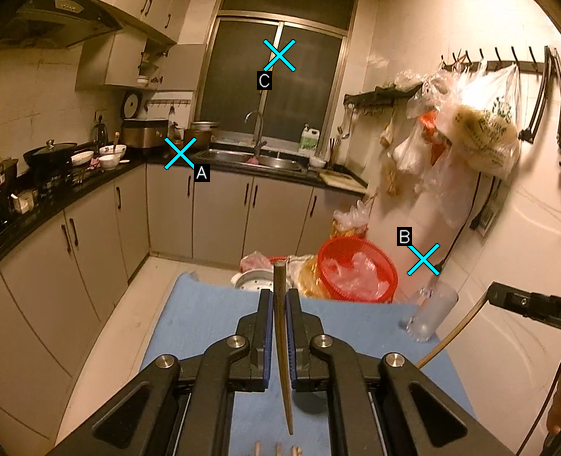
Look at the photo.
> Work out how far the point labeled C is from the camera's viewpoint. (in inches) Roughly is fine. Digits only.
60
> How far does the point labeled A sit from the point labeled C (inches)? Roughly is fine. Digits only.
45
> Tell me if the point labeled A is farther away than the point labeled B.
Yes
